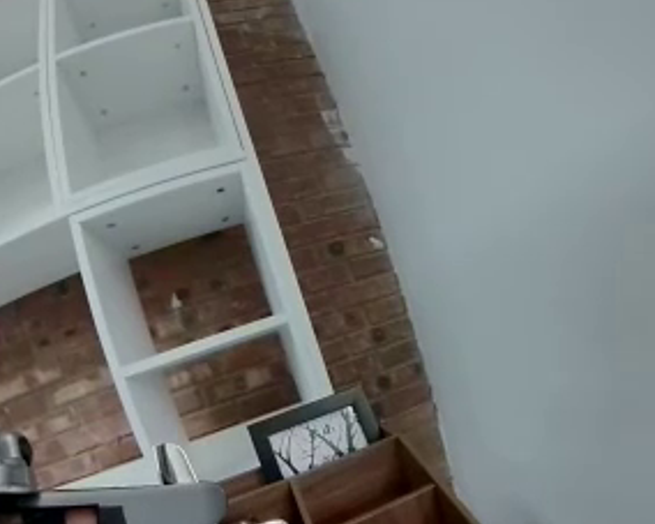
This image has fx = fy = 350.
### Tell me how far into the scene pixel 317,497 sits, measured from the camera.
22.5 cm

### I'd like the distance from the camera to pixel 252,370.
76.9 cm

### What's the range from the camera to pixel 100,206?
49.5 cm

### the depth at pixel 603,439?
38.4 cm

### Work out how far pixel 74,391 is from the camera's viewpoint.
67.1 cm

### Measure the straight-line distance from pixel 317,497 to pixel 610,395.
42.6 cm

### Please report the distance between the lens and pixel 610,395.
37.4 cm

